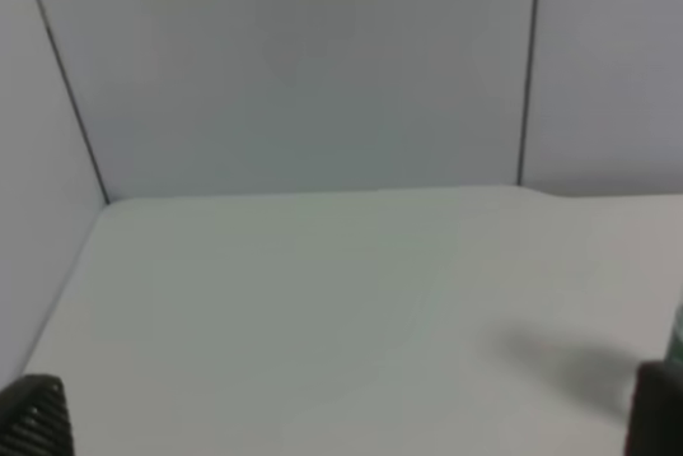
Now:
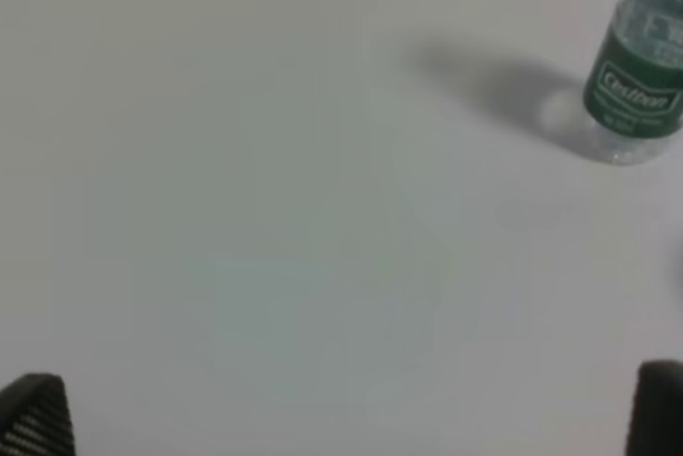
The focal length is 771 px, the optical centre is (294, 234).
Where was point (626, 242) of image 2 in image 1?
out of view
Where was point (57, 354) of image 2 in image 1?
out of view
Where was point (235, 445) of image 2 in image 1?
out of view
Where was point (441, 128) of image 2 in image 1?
[525, 413]
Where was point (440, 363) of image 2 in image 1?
out of view
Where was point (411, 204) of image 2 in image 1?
out of view
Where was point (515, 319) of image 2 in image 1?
out of view
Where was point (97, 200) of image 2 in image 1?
out of view
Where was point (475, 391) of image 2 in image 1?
out of view
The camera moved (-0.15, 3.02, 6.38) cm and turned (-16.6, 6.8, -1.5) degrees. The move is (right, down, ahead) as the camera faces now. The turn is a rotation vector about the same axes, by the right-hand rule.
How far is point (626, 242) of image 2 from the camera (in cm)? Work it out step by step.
Same point in image 1: out of view, so can't triangulate
Depth by eye ≈ 39.9 cm
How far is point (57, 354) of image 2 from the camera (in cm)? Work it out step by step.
Same point in image 1: out of view, so can't triangulate
Depth by eye ≈ 35.7 cm
